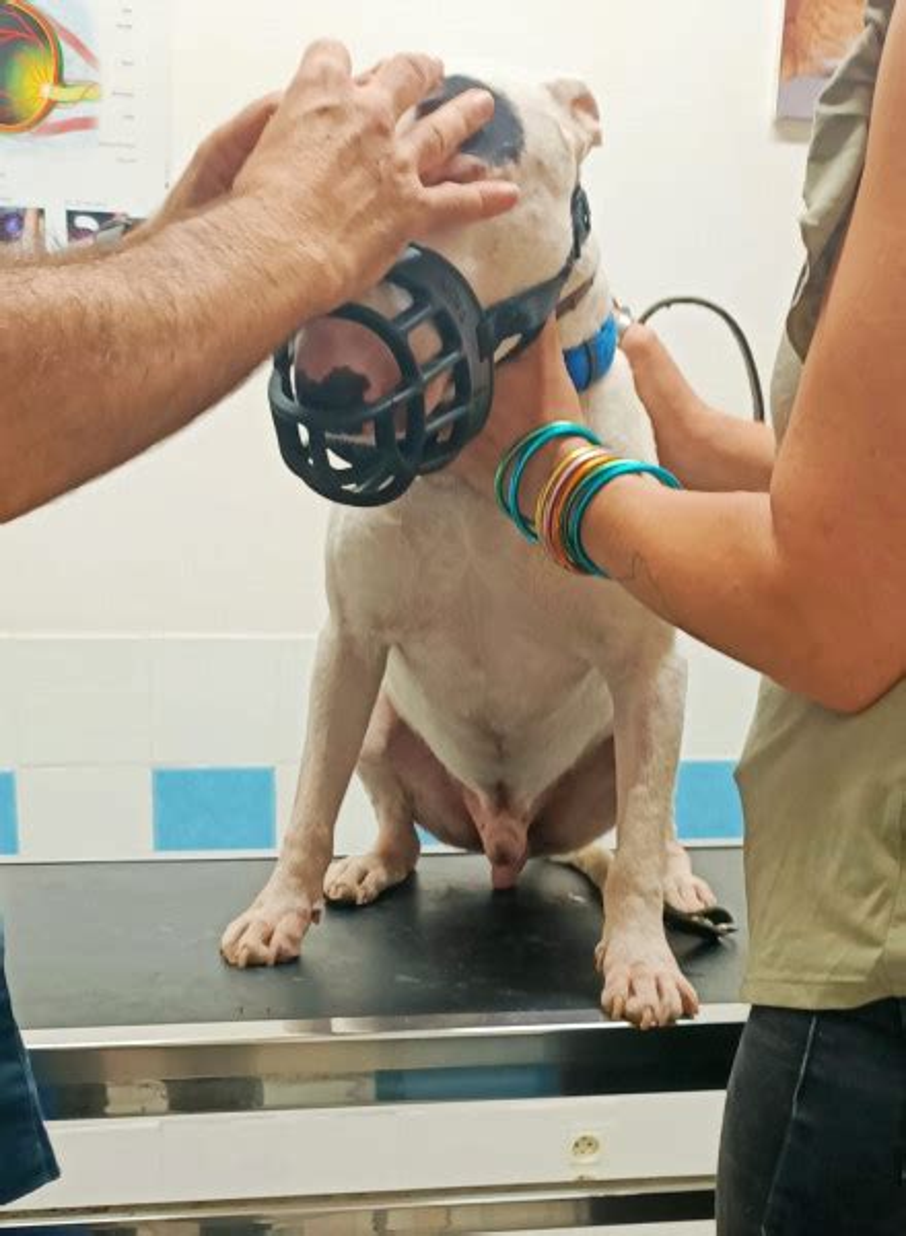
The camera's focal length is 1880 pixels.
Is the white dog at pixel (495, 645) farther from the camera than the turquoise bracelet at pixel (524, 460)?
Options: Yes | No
Yes
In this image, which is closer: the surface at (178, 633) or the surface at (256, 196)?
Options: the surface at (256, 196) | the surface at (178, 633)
the surface at (256, 196)
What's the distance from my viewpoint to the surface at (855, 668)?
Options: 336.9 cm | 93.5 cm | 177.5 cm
93.5 cm
